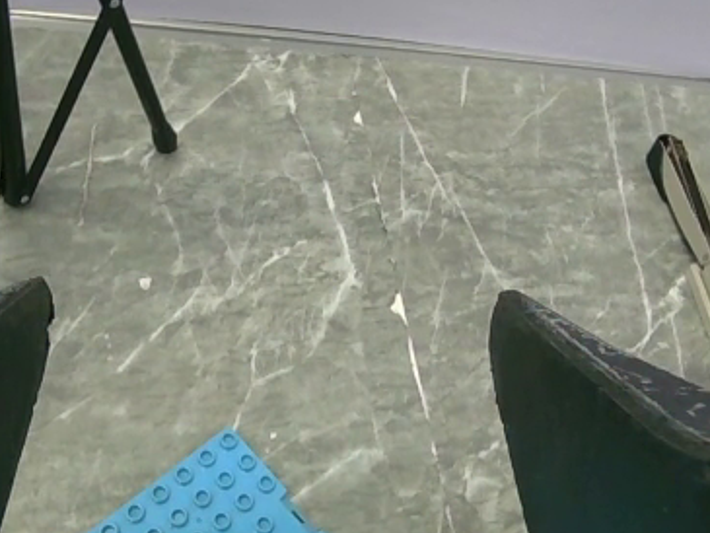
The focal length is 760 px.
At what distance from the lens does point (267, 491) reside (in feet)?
1.386

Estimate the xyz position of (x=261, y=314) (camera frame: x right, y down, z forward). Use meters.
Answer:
(-0.064, 0.032, 0.515)

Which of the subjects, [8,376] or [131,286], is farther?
[131,286]

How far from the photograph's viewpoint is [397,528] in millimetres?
450

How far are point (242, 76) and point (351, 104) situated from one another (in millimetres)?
99

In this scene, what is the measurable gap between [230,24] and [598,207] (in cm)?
37.3

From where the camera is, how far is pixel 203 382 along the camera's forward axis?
47.4cm

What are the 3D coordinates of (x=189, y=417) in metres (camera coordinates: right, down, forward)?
(-0.100, 0.090, 0.458)

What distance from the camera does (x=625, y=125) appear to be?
0.748 m

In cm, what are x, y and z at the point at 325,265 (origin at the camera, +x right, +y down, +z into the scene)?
(-2.2, -0.1, 55.3)

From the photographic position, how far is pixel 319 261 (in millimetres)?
554

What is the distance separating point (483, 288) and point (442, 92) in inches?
8.85

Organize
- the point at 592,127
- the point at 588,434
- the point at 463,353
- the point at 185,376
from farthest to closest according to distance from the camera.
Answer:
the point at 592,127, the point at 463,353, the point at 185,376, the point at 588,434

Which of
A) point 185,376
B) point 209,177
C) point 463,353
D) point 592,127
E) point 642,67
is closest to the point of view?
point 185,376

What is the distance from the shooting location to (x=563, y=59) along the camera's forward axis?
0.800 metres

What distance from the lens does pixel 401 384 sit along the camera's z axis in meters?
0.509

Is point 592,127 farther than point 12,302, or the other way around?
point 592,127

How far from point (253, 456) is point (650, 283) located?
35.8 centimetres

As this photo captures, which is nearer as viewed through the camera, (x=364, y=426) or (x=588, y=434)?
(x=588, y=434)

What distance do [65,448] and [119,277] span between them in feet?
0.403

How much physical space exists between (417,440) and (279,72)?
354 mm

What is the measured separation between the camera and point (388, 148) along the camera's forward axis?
0.646 metres

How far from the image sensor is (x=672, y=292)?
0.622 meters
